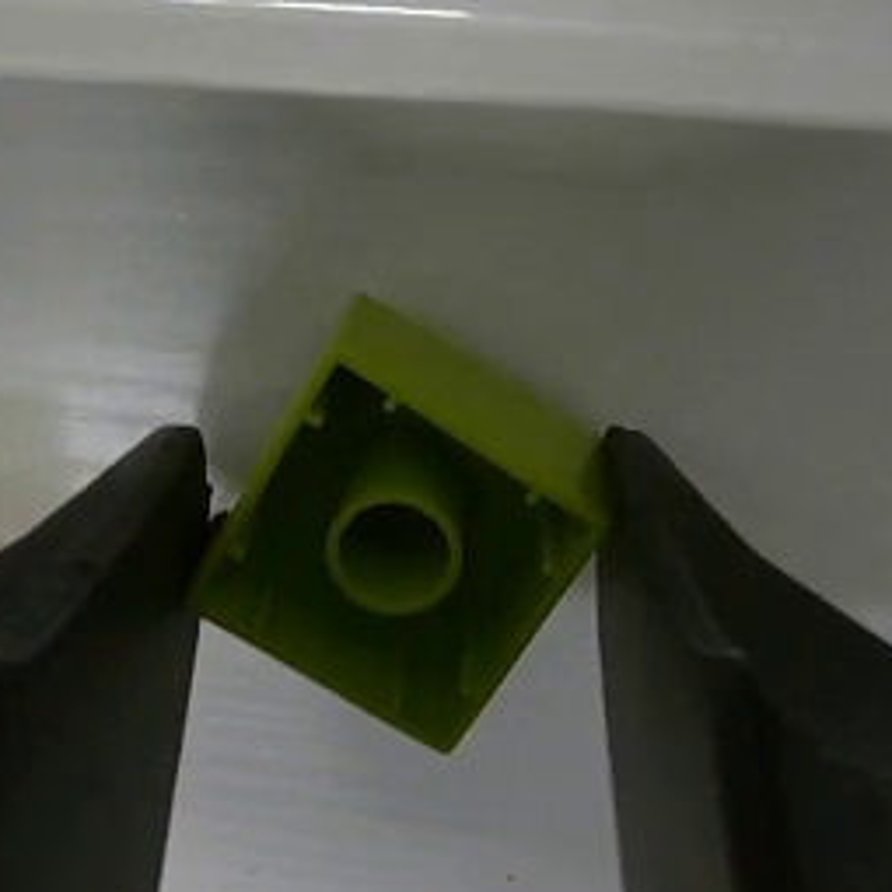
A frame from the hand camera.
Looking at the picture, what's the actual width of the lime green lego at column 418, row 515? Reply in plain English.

The real-world width of the lime green lego at column 418, row 515 is close to 3 cm.

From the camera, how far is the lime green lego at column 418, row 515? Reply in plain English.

The z-distance from the camera to the lime green lego at column 418, row 515 is 14 cm.

